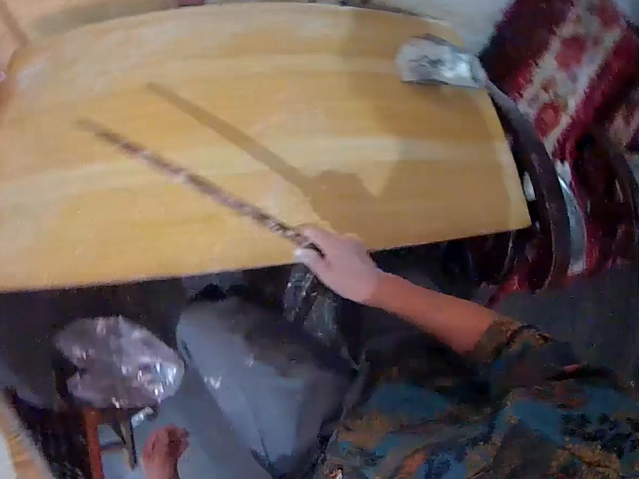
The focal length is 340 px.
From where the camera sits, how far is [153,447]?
1.332ft

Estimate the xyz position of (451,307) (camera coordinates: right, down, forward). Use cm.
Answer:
(16.3, 8.1, 38.1)

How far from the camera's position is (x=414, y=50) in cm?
68.7

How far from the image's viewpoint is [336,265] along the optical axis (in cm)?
42.6

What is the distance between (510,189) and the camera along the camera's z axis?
0.677 meters

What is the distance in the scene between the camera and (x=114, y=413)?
78.1cm

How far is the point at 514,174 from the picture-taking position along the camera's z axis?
69.2cm

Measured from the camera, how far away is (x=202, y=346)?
19.16 inches

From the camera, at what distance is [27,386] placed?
2.177 ft

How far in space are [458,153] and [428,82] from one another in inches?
6.58

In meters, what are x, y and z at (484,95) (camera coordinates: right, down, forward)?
(0.426, -0.344, 0.707)

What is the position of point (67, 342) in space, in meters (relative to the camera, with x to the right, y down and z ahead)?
(-0.691, 0.304, 0.713)

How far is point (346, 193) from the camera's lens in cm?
56.2
